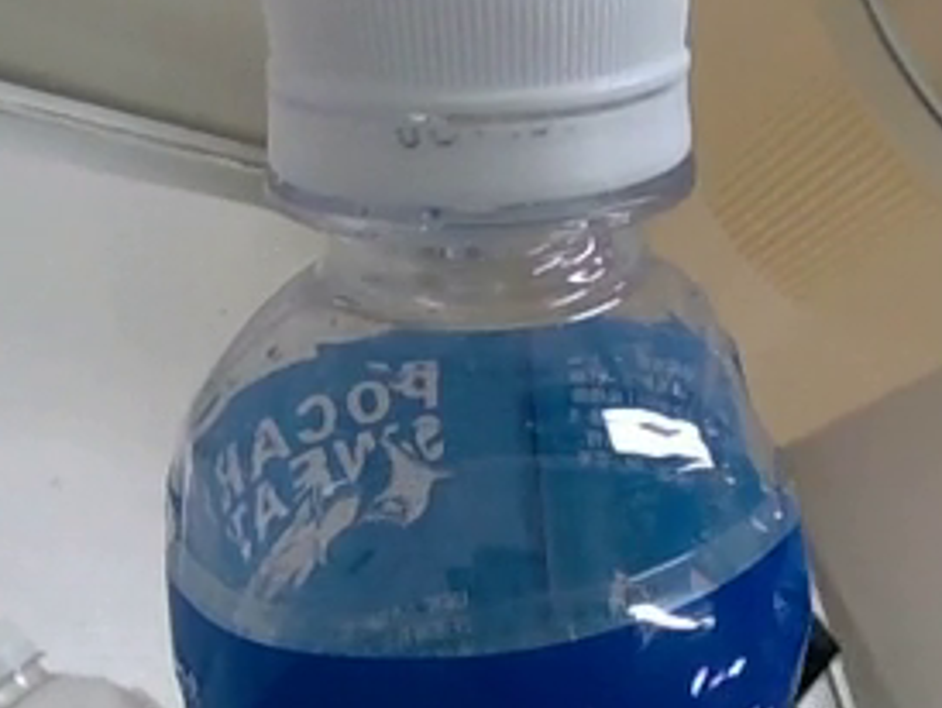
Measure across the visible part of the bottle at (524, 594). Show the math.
True size ~ 4.6 cm
Edge pixels: (173, 594), (809, 594)
Apparent size = 809 - 173 = 636 px
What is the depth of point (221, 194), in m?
0.659
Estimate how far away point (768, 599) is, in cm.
9.7
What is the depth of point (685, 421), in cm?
9.3
